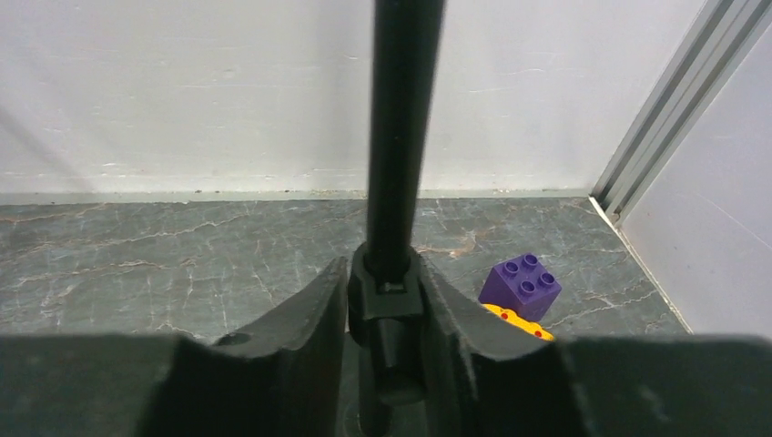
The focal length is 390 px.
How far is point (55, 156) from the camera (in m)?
0.317
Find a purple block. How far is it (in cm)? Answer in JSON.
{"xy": [521, 289], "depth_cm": 23.7}
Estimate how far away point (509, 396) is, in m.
0.045
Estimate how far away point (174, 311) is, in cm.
25.2
